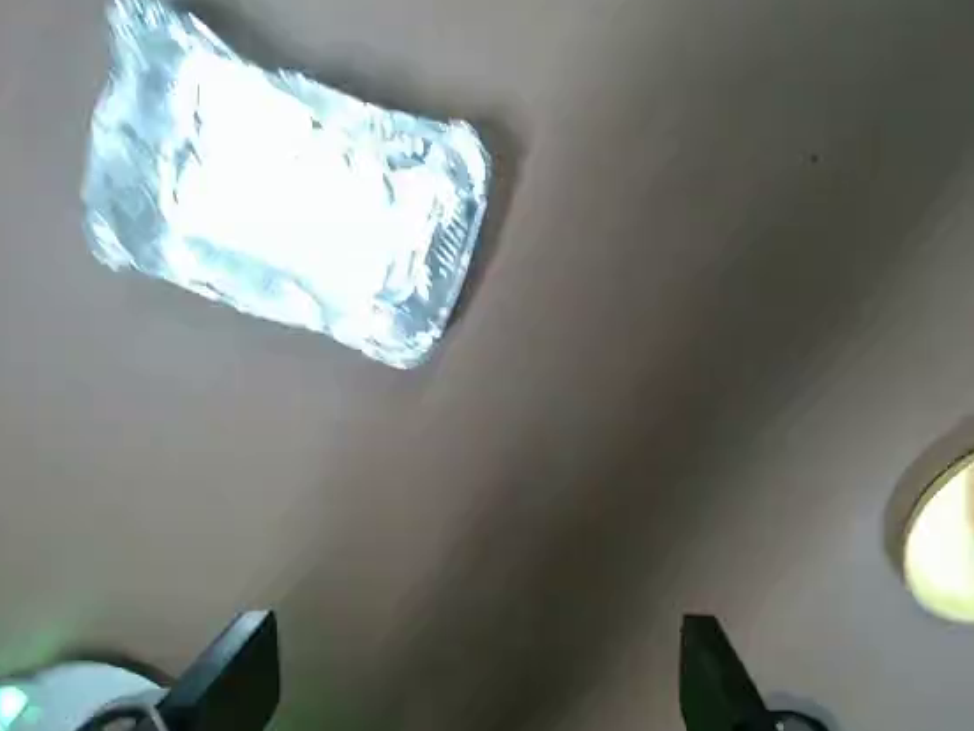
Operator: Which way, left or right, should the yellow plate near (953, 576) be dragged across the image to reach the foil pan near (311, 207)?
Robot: left
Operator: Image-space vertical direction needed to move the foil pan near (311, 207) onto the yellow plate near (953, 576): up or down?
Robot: down
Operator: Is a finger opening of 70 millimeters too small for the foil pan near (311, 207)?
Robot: yes
